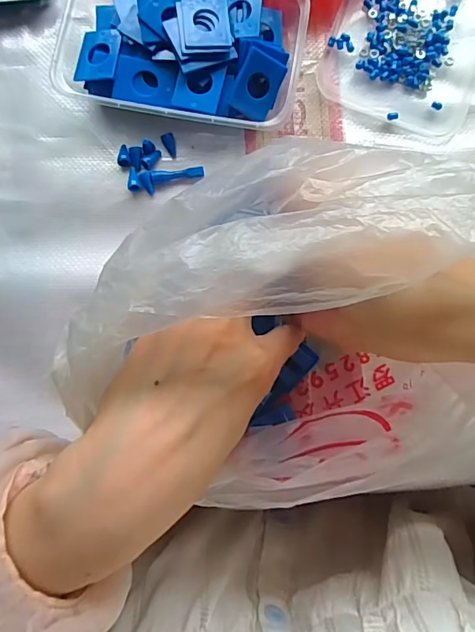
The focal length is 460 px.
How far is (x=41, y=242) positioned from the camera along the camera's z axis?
333mm

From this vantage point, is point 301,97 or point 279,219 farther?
point 301,97

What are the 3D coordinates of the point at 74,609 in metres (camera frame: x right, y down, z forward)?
(-0.072, 0.128, 0.232)

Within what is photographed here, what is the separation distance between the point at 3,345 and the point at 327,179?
0.253 m

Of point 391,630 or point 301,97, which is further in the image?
point 301,97

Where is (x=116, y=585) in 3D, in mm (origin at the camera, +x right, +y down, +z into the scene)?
(-57, 125, 245)

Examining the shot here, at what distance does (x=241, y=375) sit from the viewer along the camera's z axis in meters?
0.232

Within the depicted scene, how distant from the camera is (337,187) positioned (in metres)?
0.205

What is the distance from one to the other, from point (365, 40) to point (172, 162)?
0.174 m

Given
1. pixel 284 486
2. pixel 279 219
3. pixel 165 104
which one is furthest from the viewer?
pixel 165 104

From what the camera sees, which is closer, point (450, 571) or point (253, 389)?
point (253, 389)

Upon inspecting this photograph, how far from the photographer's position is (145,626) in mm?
306

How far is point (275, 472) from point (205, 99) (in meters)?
0.241

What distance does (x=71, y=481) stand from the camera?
0.213m

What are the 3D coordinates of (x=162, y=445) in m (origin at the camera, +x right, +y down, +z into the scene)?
(-0.032, 0.054, 0.216)

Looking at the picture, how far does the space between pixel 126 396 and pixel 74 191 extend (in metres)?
0.178

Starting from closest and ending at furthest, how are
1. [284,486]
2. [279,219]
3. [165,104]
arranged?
[279,219]
[284,486]
[165,104]

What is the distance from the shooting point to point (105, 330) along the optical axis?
0.673 ft

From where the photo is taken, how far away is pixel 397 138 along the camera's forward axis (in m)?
0.329

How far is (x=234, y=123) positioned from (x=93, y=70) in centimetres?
11.0

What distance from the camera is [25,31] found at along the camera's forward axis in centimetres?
33.6

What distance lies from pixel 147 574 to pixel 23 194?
0.276m

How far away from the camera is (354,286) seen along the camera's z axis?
0.187m
